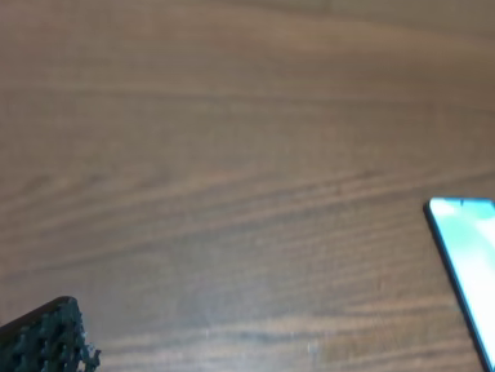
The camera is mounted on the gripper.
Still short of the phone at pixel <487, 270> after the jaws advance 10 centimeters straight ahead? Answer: Yep
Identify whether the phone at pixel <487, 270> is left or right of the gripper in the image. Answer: From what I can see, right.
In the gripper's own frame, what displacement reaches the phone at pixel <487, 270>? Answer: Shift 16.3 centimeters to the right, 15.0 centimeters down and 20.2 centimeters forward.
